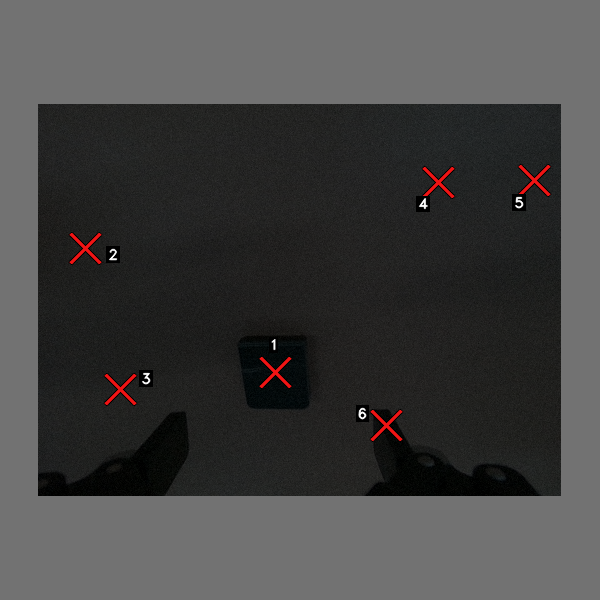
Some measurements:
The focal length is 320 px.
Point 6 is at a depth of 13.0 cm.
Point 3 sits 38.4 cm from the camera.
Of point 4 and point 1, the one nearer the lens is point 4.
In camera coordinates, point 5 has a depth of 26.3 cm.
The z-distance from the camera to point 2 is 32.6 cm.
